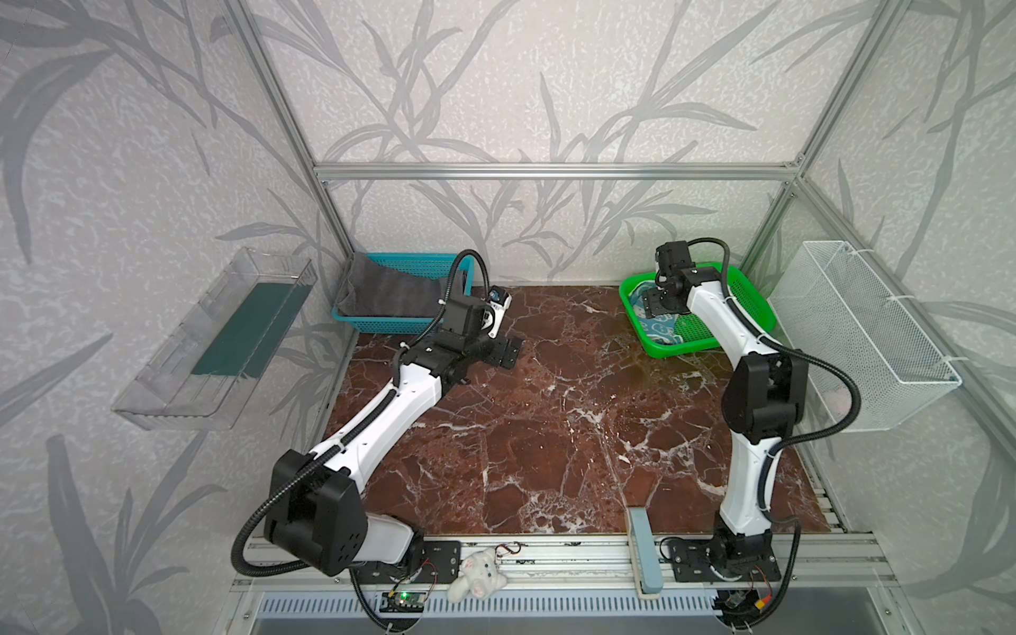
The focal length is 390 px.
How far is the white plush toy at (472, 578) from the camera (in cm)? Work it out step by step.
Physical size: about 9.8 cm
Endpoints: (447, 591), (497, 566)
Size in pixels = sqrt((497 - 447)^2 + (591 - 566)^2) = 56 px
Distance = focal length * physical size / size in pixels = 390 * 9.8 / 56 = 68.3 cm
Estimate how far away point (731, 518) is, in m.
0.653
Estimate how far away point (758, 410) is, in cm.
56.0
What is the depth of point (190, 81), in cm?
64.4
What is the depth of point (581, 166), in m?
0.973
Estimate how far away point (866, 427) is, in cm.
72.2
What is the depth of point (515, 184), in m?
1.025
